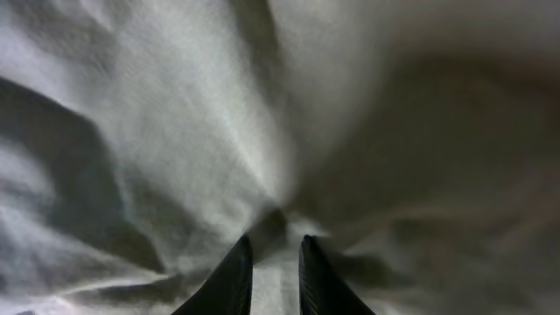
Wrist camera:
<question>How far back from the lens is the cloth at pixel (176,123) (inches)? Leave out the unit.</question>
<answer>3.9</answer>
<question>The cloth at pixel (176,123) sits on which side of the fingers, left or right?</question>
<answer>left</answer>
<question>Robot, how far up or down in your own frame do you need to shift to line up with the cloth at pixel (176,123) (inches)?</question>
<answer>up: 1.6</answer>
